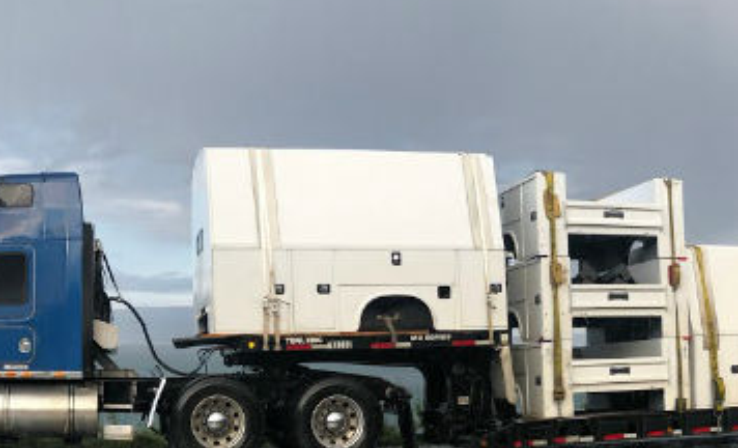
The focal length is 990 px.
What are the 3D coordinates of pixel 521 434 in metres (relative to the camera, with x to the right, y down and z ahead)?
(2.11, 2.94, 14.01)

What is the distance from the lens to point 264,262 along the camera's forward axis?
12.8 metres

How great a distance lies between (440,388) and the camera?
14.9 metres

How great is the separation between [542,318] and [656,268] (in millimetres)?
2207

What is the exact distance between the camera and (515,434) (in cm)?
1400

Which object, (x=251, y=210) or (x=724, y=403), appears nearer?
(x=251, y=210)

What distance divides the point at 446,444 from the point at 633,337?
3.36m

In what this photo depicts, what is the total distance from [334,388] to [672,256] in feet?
18.1

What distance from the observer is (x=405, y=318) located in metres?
13.6

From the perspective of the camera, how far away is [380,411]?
1340cm

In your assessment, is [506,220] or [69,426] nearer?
[69,426]

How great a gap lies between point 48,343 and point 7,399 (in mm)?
920

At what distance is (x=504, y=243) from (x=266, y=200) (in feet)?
13.0

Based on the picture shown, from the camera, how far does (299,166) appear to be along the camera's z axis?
43.8 ft

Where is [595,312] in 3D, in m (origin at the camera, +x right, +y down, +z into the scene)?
(3.21, 1.26, 14.44)

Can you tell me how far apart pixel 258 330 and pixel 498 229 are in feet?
12.1

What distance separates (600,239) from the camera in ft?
51.5

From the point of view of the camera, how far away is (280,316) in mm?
12852

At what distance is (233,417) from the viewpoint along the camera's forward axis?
12.7 m

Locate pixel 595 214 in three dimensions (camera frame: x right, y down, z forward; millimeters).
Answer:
(3246, -127, 14656)
